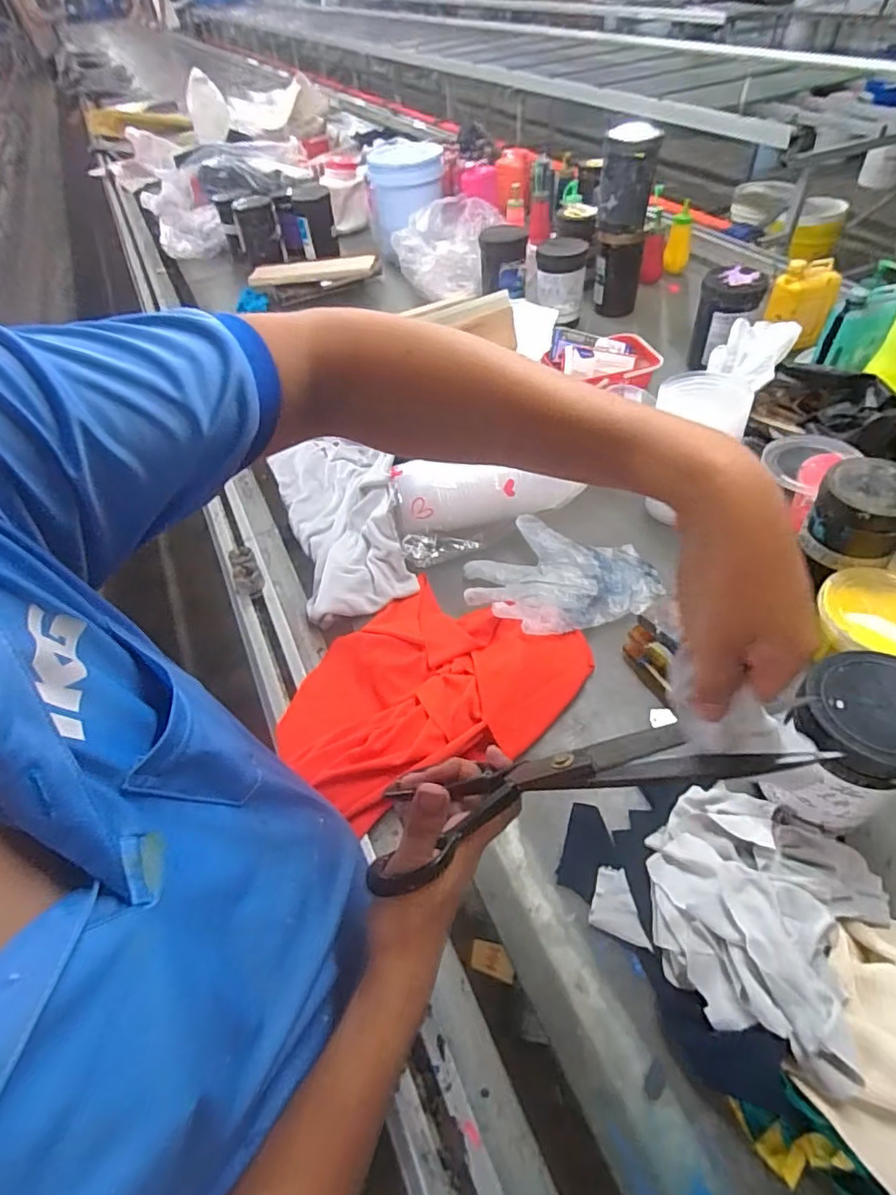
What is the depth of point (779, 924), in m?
0.48
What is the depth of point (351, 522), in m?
0.86
